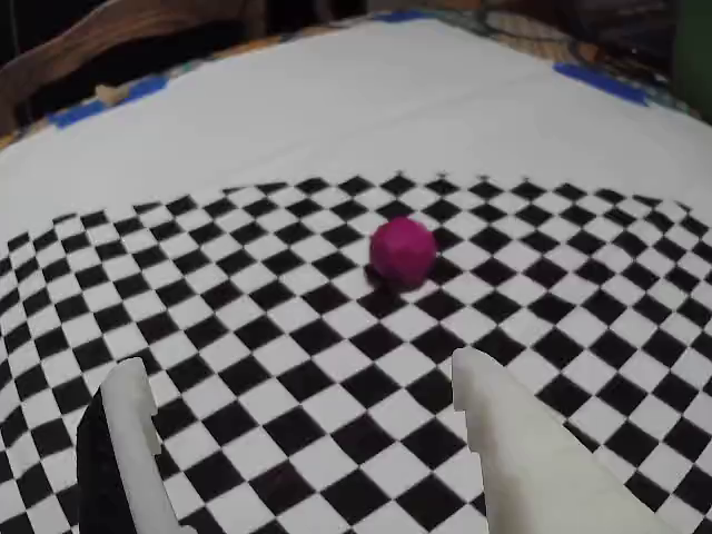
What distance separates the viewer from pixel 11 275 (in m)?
0.32

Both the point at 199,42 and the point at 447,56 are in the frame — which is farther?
the point at 199,42

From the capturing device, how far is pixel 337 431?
0.24 metres

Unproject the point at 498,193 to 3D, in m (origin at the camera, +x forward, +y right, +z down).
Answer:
(0.386, 0.063, -0.044)

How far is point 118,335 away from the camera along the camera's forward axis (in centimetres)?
28.0

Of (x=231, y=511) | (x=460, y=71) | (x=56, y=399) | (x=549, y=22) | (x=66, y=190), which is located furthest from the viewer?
(x=549, y=22)

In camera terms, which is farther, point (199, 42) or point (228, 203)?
point (199, 42)

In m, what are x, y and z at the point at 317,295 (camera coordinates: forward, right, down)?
(0.306, -0.042, 0.016)

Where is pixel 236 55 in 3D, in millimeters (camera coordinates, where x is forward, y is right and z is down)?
(621, -182, -230)

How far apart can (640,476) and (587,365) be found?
6.6 cm

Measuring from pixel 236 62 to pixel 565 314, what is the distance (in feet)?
1.52

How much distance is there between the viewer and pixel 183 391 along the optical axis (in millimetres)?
254

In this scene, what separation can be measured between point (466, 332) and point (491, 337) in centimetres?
1.2

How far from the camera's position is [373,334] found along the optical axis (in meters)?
0.28

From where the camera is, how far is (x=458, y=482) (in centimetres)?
22.0

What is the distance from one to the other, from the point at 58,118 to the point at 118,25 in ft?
0.47

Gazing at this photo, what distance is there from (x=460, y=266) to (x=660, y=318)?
0.369 ft

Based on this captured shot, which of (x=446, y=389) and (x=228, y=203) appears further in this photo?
(x=228, y=203)

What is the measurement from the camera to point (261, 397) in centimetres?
25.2

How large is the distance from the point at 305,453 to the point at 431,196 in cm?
20.1

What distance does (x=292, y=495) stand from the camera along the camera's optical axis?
0.21 metres

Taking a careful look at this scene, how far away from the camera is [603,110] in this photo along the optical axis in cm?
50.1

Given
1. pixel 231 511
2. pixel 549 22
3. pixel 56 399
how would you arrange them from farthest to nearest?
pixel 549 22 → pixel 56 399 → pixel 231 511
